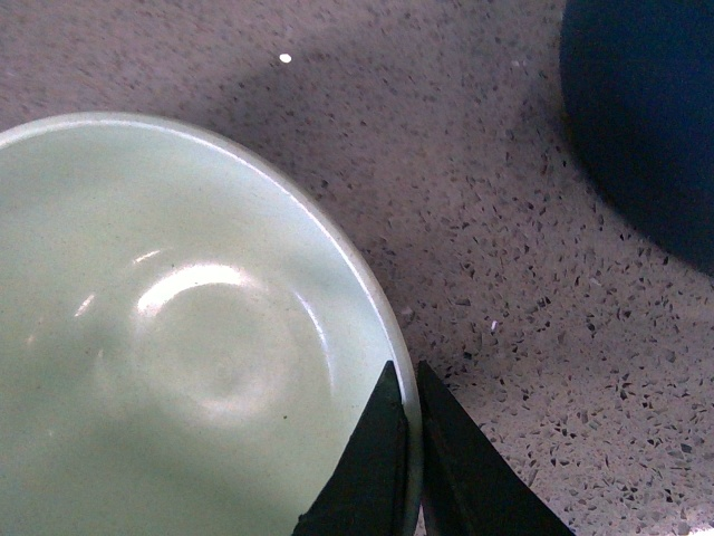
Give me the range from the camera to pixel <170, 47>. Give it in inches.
approximately 7.1 inches
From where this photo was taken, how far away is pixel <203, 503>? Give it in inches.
approximately 5.3 inches
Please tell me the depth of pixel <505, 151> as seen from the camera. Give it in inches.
approximately 5.9 inches
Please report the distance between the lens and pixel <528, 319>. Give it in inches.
approximately 5.6 inches
